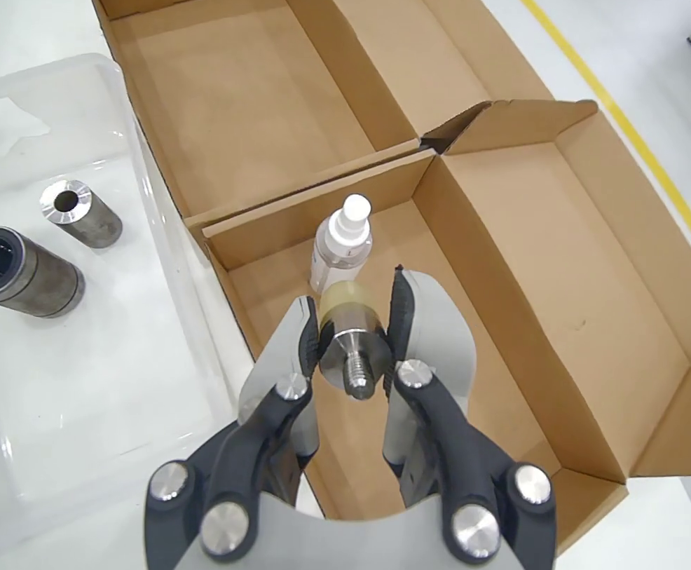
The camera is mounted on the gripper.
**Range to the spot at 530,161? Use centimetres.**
34.7 centimetres.

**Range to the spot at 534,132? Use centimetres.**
34.1 centimetres.

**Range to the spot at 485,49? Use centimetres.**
42.7 centimetres.

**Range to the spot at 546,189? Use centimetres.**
33.8 centimetres.

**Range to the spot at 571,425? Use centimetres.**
26.7 centimetres.

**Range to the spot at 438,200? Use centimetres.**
31.8 centimetres.

